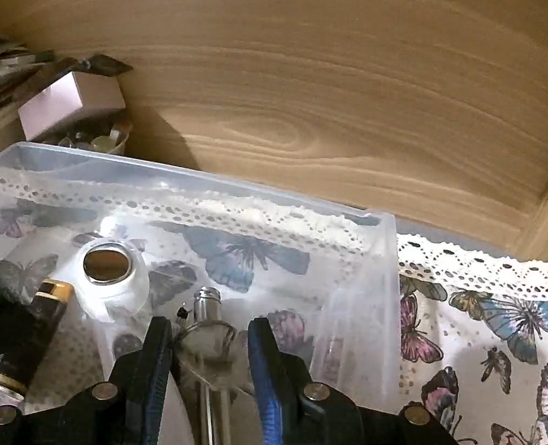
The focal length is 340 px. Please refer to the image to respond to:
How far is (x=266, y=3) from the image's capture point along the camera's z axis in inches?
8.87

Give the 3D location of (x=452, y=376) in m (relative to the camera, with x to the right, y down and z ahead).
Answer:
(0.118, 0.092, 0.176)

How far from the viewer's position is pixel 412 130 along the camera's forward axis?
0.270 meters

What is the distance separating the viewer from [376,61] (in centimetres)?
24.2

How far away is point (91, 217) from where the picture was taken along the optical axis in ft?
0.781

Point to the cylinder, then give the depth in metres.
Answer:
(216,408), 0.132 metres

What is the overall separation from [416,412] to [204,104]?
0.281 meters

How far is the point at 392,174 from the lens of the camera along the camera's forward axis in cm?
29.8

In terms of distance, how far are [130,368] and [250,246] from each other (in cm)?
15.8

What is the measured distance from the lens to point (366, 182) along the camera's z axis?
308 mm

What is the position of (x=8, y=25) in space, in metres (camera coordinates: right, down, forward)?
(-0.269, -0.227, 0.232)

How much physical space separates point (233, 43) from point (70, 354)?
25.6 cm

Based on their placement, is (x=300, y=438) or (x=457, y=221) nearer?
(x=300, y=438)

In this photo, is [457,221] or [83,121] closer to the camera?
[83,121]

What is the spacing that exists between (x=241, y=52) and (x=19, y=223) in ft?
0.767

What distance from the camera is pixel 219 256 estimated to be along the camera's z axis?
22.7 cm

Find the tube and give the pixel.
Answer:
(36, 338)

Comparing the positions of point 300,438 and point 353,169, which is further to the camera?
point 353,169

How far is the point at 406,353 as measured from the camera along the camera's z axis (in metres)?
0.187
